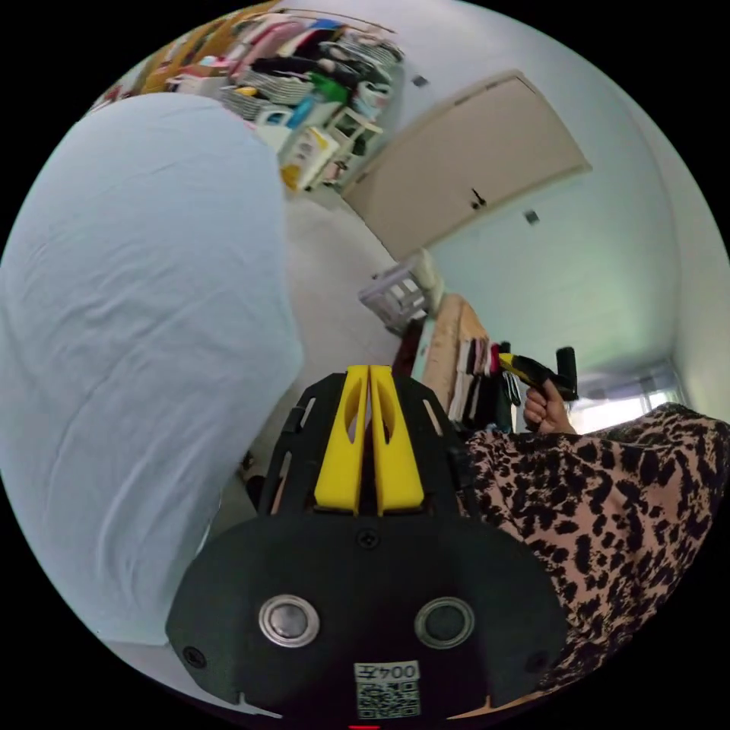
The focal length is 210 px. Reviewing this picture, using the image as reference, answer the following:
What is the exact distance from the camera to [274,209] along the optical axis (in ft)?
0.782
